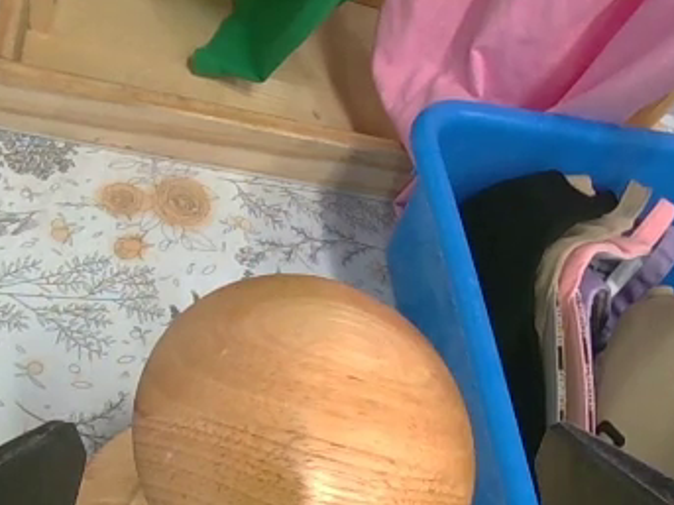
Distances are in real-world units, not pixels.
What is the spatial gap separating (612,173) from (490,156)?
108 mm

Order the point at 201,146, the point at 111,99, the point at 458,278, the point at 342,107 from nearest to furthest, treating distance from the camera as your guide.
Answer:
the point at 458,278 < the point at 111,99 < the point at 201,146 < the point at 342,107

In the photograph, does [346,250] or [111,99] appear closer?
[111,99]

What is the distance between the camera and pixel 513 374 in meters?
0.446

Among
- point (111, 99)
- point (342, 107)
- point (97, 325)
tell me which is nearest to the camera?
point (97, 325)

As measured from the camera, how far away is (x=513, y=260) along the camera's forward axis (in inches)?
17.99

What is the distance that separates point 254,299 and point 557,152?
34.7cm

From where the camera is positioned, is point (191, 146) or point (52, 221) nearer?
point (52, 221)

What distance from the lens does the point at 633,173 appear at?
57.9 centimetres

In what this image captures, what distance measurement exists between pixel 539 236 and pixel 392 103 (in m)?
0.188

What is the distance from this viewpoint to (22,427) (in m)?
0.421

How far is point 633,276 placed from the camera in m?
0.549

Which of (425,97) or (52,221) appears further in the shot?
(425,97)

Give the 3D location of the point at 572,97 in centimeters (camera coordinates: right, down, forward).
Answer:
(16.2, -10.5, 54.1)

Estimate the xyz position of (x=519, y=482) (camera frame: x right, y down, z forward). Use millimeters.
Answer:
(91, 115, 372)

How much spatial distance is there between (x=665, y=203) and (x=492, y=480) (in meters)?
0.267

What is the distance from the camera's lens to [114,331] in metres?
0.474

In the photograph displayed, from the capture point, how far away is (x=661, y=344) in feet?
1.402

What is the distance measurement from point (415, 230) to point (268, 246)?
0.368ft

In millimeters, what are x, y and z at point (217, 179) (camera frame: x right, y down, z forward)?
(-88, -52, 569)

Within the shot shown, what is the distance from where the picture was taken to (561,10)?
520mm

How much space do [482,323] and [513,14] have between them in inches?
9.01

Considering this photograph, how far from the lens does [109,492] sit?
0.396 metres
